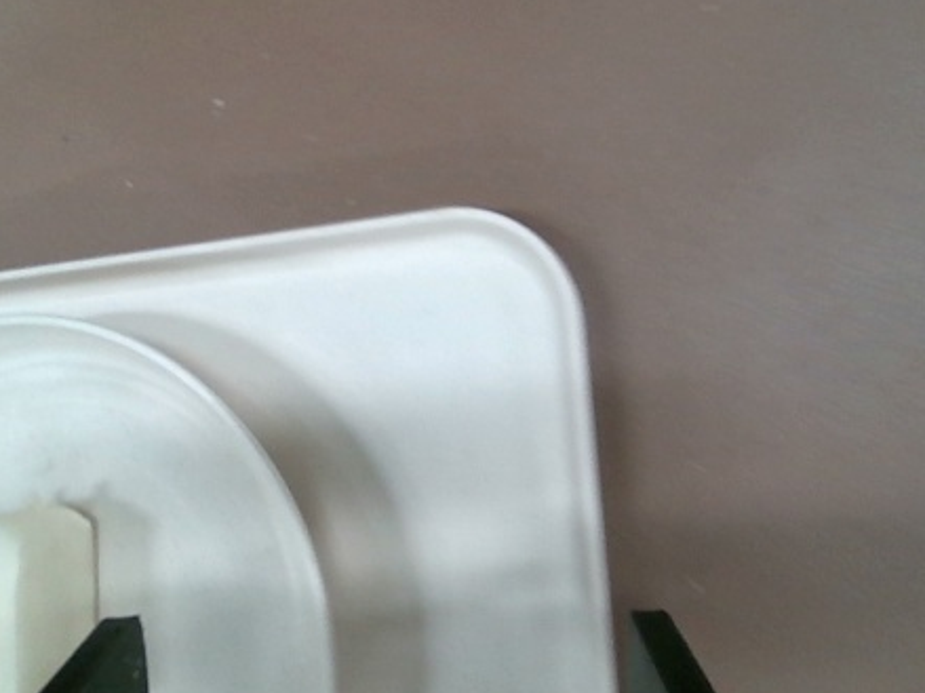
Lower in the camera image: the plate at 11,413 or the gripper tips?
the gripper tips
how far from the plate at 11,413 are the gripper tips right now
169 millimetres
